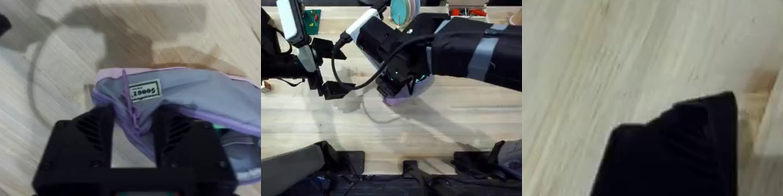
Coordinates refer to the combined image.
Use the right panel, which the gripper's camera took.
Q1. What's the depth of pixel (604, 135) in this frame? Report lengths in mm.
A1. approx. 340 millimetres

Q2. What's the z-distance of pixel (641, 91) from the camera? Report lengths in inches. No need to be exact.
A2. approx. 13 inches

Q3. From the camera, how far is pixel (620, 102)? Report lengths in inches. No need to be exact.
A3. approx. 13 inches

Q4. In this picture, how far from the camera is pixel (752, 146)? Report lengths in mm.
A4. approx. 304 millimetres

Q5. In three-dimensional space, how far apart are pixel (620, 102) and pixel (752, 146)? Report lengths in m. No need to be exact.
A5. approx. 0.10 metres

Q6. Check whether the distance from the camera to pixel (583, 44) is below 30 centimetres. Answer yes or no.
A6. no

